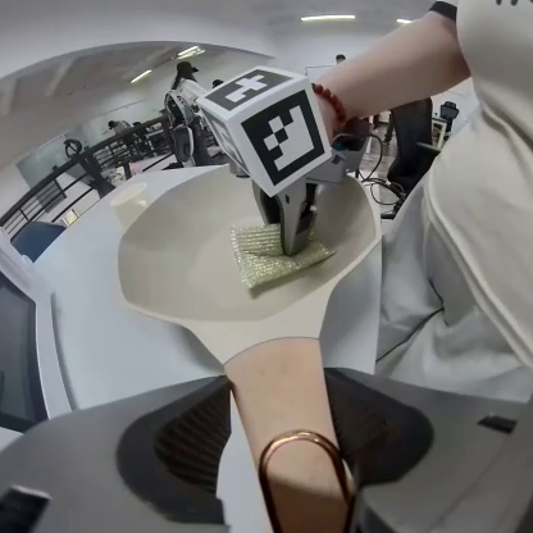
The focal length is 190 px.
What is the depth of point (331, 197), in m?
0.234
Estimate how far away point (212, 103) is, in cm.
10.3
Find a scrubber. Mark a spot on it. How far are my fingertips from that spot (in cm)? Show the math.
Where the fingertips would meet: at (283, 368), depth ≈ 11.0 cm
Scrubber: at (262, 264), depth ≈ 25.1 cm
Forward = object depth − fingertip depth = 25.1 − 11.0 = 14.1 cm
Right of the fingertips ≈ -1.8 cm
Down from the fingertips ≈ -7.3 cm
Straight-line distance = √(forward² + right² + down²) = √(14.1² + (-1.8)² + (-7.3)²) = 16.0 cm
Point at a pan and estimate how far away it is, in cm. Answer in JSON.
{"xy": [176, 256], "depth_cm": 28.0}
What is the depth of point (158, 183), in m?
0.579
